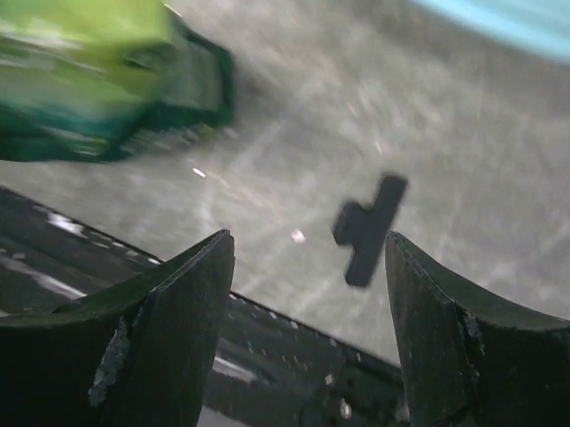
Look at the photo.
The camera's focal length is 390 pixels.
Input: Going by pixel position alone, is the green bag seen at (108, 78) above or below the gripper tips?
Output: above
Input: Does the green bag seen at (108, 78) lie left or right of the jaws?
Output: left
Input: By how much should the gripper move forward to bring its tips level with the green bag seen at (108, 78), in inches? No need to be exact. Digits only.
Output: 3
